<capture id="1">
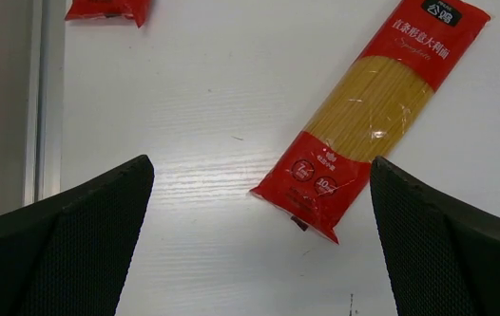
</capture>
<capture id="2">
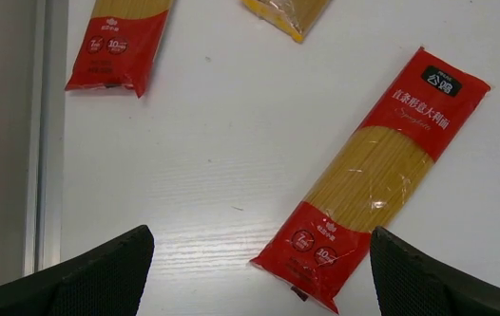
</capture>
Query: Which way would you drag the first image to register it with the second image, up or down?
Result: down
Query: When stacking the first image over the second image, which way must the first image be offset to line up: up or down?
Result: down
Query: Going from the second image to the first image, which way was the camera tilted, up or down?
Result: down
